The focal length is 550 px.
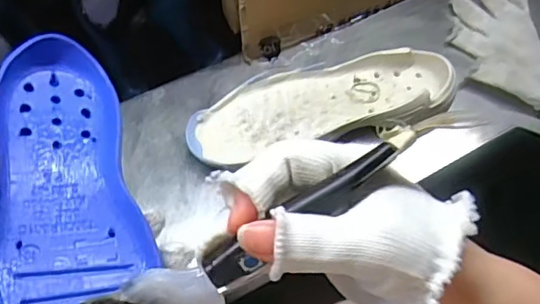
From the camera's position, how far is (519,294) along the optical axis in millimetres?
254

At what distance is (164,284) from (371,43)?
485 millimetres

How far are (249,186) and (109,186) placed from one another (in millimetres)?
113

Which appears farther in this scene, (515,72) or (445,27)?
(445,27)

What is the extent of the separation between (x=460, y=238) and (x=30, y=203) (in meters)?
0.222

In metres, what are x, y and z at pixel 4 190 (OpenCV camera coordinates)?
(-0.140, 0.020, 0.297)

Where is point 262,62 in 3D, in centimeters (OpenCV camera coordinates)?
(-0.8, -10.3, 63.2)

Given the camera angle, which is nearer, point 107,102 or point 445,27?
point 107,102

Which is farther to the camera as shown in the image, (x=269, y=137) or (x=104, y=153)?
(x=269, y=137)

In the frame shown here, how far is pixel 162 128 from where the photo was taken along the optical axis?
23.15 inches

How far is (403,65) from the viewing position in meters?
0.600

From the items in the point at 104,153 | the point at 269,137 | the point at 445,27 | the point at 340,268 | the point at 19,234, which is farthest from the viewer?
the point at 445,27

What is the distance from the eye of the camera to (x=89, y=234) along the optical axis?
30.6cm

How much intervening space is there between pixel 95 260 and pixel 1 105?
0.102m

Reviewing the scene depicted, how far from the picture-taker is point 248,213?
241 millimetres

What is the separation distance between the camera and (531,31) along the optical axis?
0.643 meters

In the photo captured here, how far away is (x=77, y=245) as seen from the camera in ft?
0.989

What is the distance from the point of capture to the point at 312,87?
595 millimetres

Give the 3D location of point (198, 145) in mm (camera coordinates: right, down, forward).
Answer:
(-71, -6, 551)

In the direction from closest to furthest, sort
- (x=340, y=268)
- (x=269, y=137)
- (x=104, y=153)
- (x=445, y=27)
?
(x=340, y=268) < (x=104, y=153) < (x=269, y=137) < (x=445, y=27)

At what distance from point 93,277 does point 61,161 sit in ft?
0.232

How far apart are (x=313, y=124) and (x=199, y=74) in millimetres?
151

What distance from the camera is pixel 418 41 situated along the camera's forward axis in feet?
2.162
